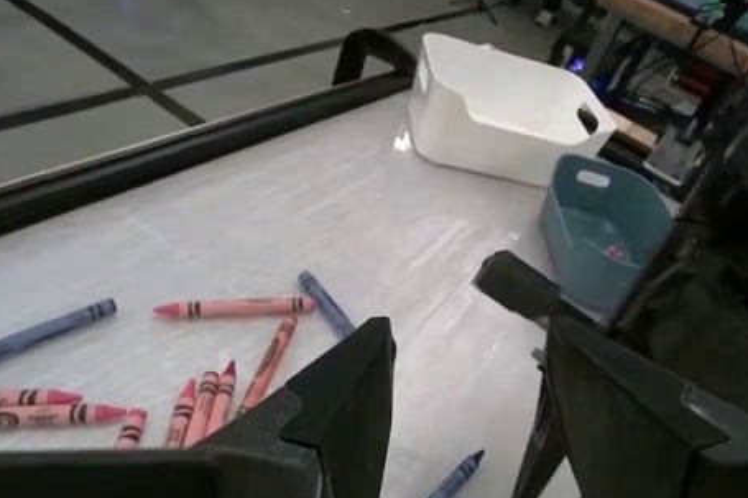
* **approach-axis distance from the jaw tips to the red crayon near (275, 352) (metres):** 0.17
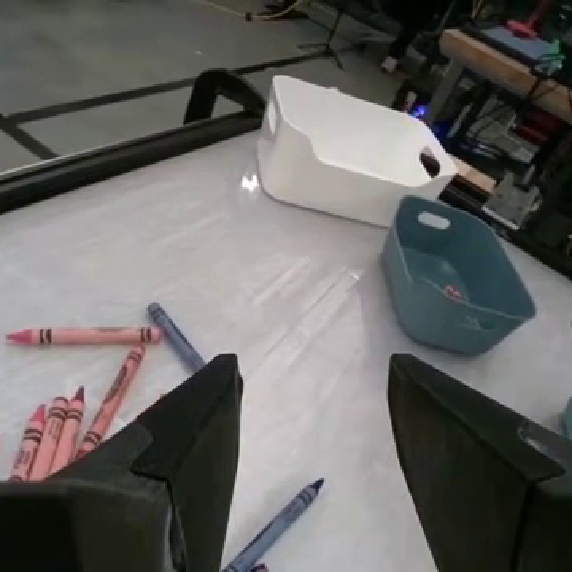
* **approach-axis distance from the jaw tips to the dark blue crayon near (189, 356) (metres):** 0.20
